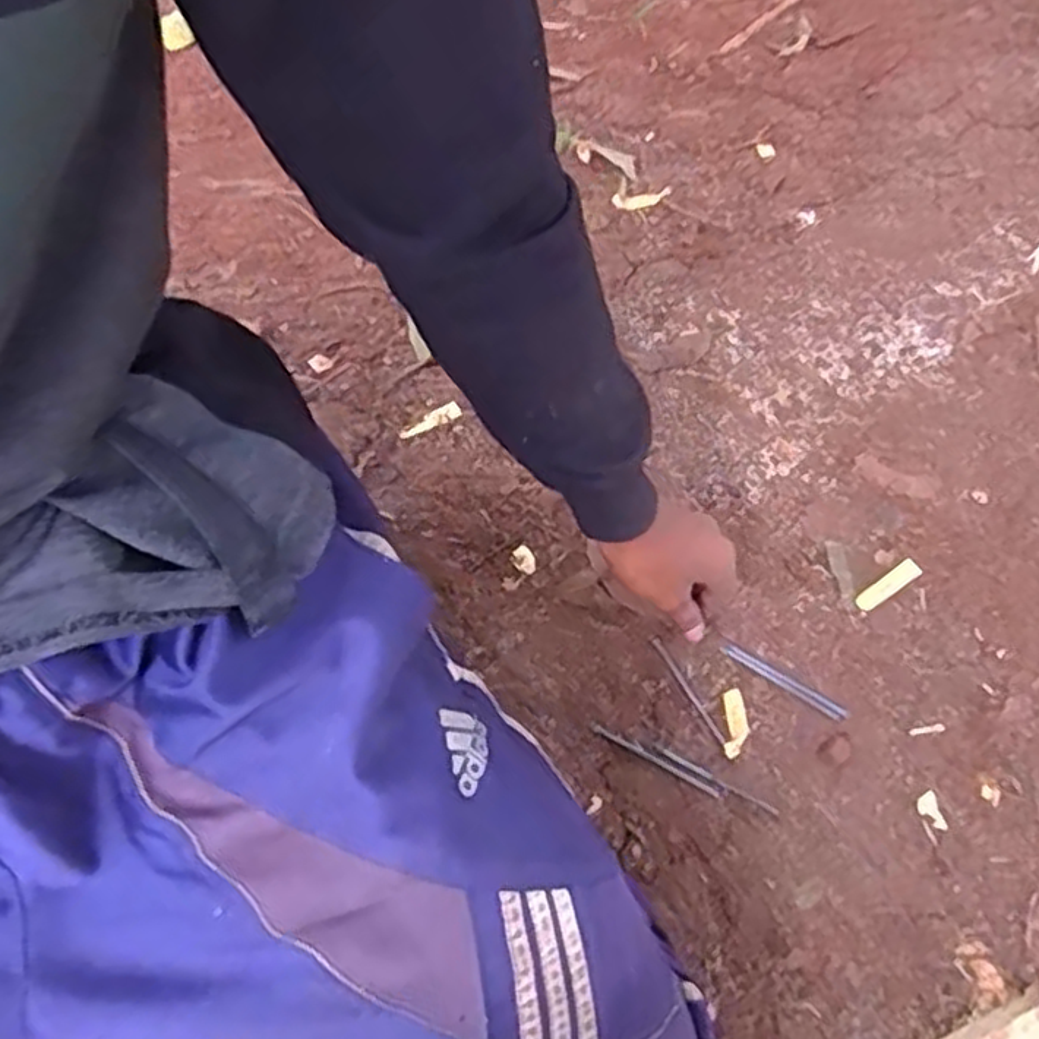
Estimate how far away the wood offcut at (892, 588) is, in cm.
72.4
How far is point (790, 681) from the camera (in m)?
0.687
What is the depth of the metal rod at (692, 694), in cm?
68.7
